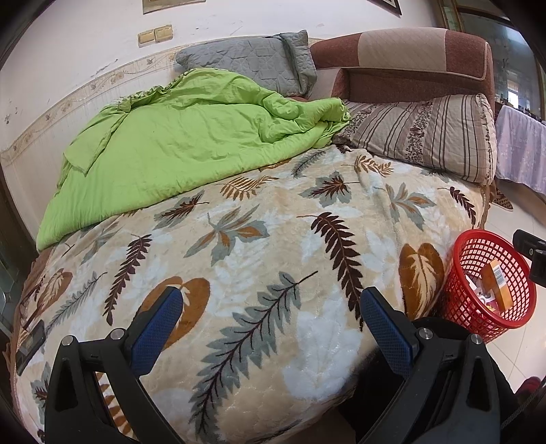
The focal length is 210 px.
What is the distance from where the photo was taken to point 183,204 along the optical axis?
1.677 ft

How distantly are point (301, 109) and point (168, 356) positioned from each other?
0.767 m

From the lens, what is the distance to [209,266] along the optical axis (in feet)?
1.018

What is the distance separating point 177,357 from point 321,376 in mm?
157

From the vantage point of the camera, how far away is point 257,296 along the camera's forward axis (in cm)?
24.9

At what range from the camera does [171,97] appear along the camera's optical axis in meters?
0.698

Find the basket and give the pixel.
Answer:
[478,317]

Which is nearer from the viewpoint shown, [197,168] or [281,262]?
[281,262]

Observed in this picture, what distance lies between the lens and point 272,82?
81.6cm

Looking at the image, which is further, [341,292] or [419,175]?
[419,175]

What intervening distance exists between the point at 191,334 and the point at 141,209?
0.462 metres

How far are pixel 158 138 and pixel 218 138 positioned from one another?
0.686ft

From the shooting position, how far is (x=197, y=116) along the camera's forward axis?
65.4cm

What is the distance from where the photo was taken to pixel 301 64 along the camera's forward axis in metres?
0.777

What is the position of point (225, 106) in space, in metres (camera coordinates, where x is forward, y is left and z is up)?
(0.695, 0.180, 0.464)

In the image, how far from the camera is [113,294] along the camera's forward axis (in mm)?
268

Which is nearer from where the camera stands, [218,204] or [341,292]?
[341,292]

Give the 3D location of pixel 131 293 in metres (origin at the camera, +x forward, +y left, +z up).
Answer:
(0.274, 0.228, -0.106)

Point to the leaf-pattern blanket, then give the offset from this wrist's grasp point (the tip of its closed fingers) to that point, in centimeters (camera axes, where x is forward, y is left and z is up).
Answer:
(259, 239), offset (21.6, 2.1, 1.6)

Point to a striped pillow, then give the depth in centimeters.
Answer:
(427, 133), 46.3 centimeters

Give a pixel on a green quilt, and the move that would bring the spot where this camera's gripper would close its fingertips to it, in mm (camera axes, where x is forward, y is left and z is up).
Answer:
[190, 136], offset (490, 272, 339)

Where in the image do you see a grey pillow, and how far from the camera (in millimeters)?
(259, 58), 737 millimeters
